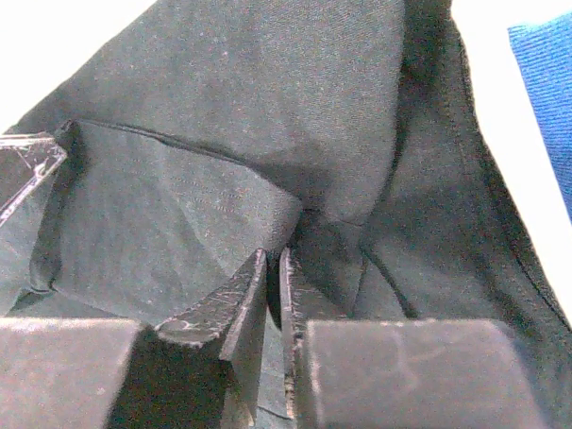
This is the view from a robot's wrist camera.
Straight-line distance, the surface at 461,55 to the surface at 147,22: 0.135 meters.
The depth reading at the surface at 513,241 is 0.135 meters.
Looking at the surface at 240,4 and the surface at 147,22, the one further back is the surface at 147,22.
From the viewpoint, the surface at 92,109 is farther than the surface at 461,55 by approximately 0.077 meters.
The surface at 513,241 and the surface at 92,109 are 0.207 meters apart.
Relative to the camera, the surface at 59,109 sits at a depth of 0.208 meters.
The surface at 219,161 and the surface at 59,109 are 0.115 meters apart.
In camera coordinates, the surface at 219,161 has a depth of 0.162 meters.
